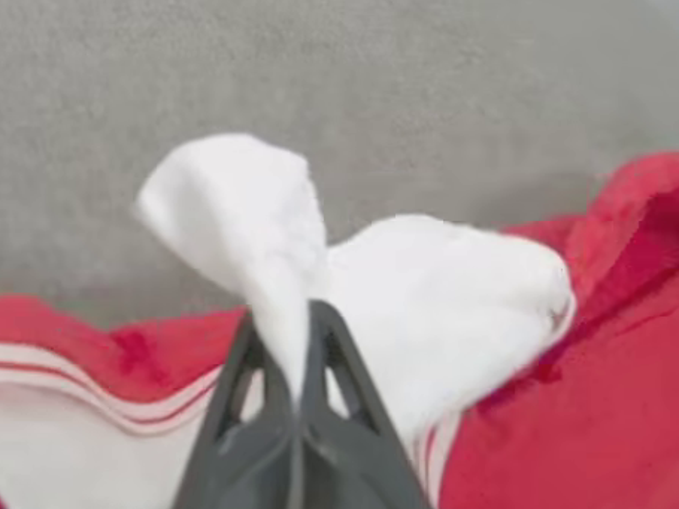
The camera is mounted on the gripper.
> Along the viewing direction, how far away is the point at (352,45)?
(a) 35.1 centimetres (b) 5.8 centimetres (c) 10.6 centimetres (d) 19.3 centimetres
a
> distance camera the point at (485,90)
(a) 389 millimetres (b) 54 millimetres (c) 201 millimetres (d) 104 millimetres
a
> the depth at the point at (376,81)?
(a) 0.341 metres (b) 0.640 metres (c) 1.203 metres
a
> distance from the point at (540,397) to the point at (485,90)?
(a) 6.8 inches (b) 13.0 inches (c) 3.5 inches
a
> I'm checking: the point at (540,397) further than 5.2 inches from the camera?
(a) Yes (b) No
a
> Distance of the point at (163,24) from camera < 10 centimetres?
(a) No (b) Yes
a
